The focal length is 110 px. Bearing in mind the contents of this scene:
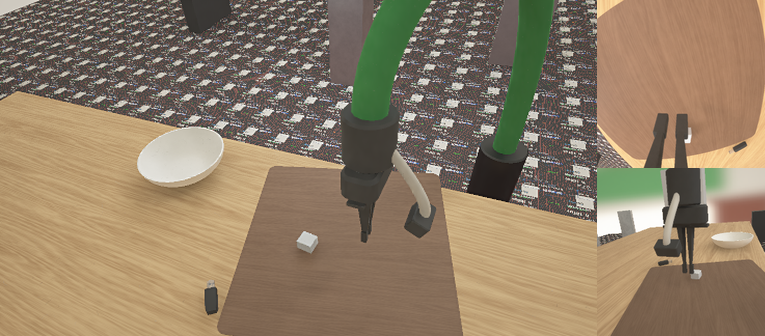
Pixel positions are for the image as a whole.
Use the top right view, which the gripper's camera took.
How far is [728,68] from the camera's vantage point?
0.14 metres

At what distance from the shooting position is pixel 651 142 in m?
0.21

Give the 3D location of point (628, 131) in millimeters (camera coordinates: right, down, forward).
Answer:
(-115, 103, 198)

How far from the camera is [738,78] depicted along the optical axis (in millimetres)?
146

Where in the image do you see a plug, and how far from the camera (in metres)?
(738,147), 0.224 metres

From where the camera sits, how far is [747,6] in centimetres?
9.9

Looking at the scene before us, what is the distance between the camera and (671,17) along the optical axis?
11.0 centimetres

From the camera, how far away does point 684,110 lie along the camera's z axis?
170 millimetres

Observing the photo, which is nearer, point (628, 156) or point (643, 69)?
point (643, 69)

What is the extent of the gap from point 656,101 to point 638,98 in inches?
1.16

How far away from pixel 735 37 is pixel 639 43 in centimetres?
12.6

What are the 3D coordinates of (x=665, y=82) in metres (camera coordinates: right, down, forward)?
(-0.022, -0.002, 0.148)

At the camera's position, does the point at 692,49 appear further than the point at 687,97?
No

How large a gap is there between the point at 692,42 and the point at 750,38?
0.08m

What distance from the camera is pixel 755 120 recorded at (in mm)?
192

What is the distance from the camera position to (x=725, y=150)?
242mm

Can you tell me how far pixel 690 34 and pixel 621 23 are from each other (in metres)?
0.09
